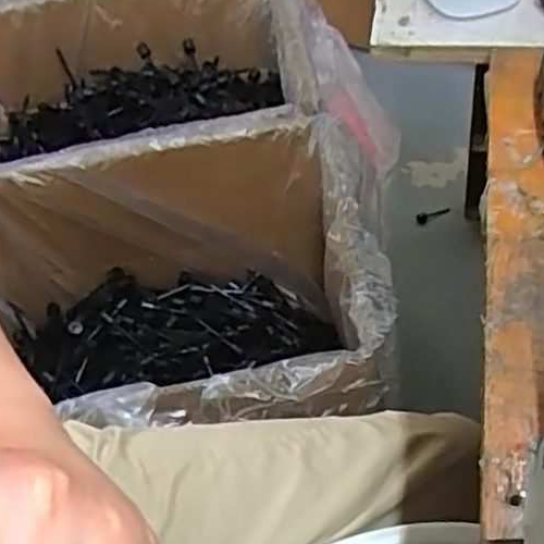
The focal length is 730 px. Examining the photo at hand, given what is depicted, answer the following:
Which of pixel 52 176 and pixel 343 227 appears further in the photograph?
pixel 52 176

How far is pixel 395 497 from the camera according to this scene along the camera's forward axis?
1.430 feet

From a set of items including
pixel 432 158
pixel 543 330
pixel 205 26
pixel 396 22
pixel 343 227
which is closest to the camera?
pixel 543 330

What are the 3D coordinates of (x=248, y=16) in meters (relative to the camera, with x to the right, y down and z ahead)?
(-0.027, -0.334, 1.041)

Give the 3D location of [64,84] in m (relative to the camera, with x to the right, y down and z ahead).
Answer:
(-0.281, -0.252, 1.089)

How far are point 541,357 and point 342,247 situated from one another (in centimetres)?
40.6

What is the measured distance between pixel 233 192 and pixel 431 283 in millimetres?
663

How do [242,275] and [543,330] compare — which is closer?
[543,330]

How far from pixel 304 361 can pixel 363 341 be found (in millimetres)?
52

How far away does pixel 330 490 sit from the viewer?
1.417 feet

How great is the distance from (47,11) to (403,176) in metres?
0.62

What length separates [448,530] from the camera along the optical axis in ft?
1.33

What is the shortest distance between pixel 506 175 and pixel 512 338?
0.09 meters

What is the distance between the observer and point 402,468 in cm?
45.0

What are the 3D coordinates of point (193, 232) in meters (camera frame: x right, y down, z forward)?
(-0.089, -0.043, 0.869)

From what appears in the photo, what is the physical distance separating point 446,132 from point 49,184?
2.514 feet

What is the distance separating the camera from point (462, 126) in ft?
4.27

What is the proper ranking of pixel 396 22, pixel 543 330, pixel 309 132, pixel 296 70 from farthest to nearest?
pixel 296 70, pixel 309 132, pixel 396 22, pixel 543 330

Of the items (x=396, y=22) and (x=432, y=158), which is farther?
(x=432, y=158)

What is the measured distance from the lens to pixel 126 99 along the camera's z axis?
1.04 meters

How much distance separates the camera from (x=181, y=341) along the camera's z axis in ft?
2.87

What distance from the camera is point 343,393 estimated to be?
59.8 cm

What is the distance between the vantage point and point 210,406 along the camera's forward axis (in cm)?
59.5
